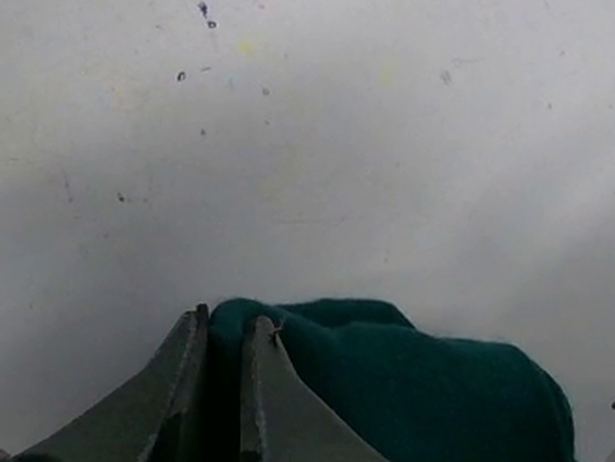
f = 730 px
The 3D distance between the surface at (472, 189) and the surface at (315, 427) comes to 13.6 centimetres.
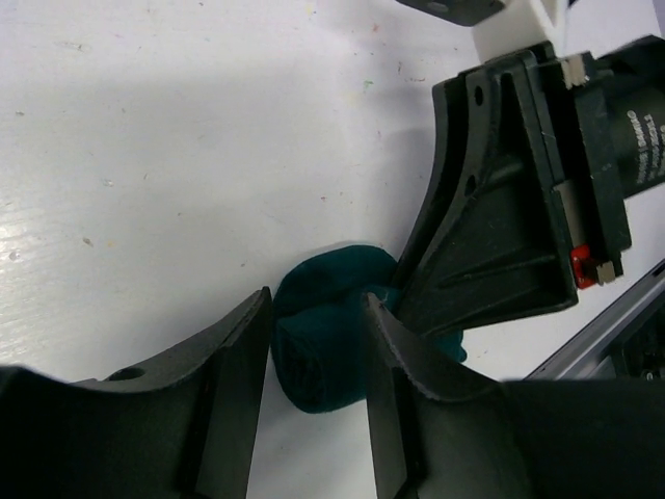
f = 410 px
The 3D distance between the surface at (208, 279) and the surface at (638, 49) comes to 20.2 centimetres.
